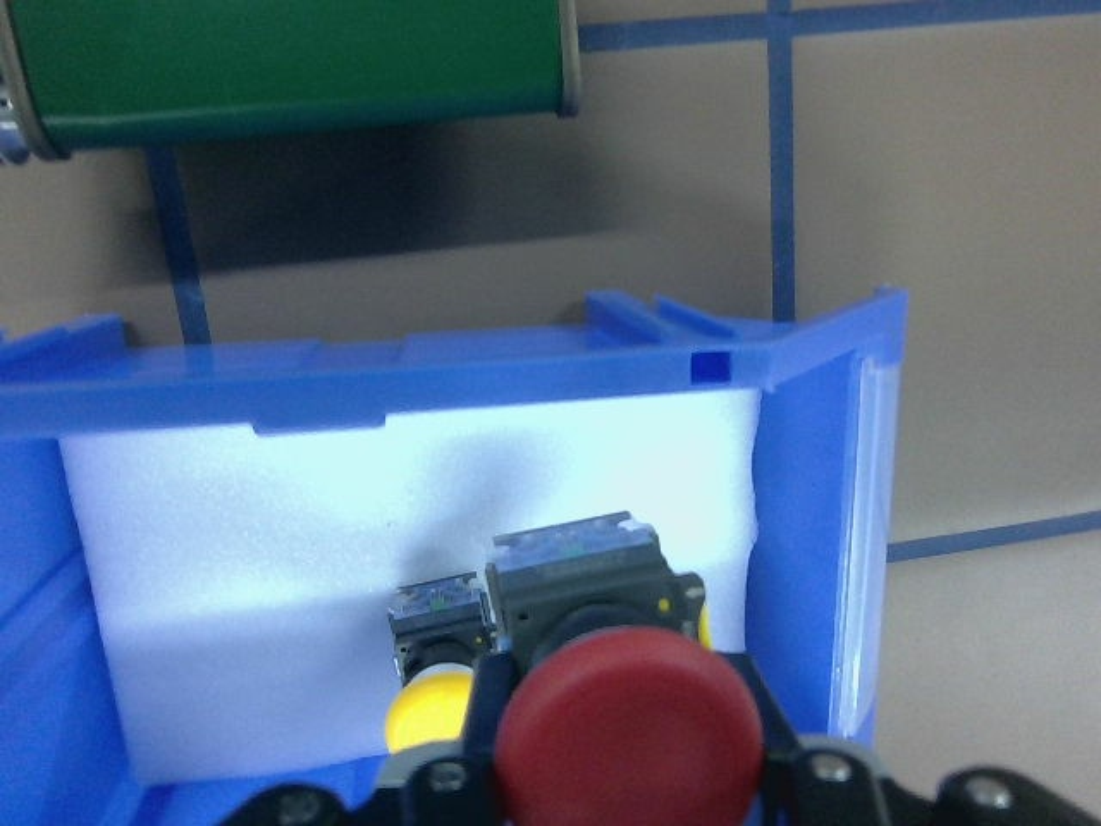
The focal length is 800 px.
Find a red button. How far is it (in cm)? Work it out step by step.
Position in the image: (627, 713)
Edge pixels: (499, 726), (761, 726)
Size in the image = 761 − 499 = 262 px
Real size ≈ 4.0 cm
Distance = focal length × real size ÷ size in the image = 800 × 4.0 ÷ 262 = 12.2 cm
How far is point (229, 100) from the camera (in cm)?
22.6
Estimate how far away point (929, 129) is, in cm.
32.8
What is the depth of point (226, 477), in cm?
29.3
